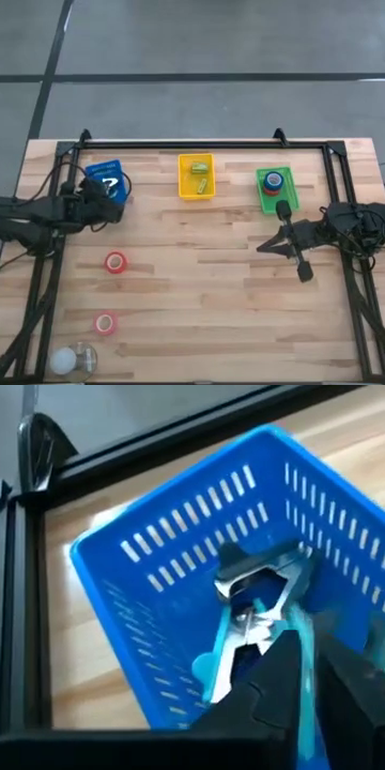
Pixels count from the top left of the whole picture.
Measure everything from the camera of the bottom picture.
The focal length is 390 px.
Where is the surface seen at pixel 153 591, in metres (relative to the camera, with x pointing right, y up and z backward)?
(-0.019, -0.007, -0.205)

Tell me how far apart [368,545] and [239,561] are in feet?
0.19

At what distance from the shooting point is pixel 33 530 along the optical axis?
0.27 metres

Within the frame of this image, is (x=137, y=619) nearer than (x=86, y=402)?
Yes

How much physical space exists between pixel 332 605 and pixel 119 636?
9.7 cm

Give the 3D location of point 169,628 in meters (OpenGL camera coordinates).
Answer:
(-0.010, -0.025, -0.200)

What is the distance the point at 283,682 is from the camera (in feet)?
0.24

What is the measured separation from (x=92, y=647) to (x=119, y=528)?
7.2 cm

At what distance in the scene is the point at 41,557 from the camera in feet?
0.86

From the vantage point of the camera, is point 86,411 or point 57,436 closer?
point 57,436

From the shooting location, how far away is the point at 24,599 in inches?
8.97

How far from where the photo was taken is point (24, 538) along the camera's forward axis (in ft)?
0.83

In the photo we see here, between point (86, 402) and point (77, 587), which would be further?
point (86, 402)

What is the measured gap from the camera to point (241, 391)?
0.26m

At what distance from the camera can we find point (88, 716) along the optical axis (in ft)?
0.65

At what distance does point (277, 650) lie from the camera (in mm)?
90

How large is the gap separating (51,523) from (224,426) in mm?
132
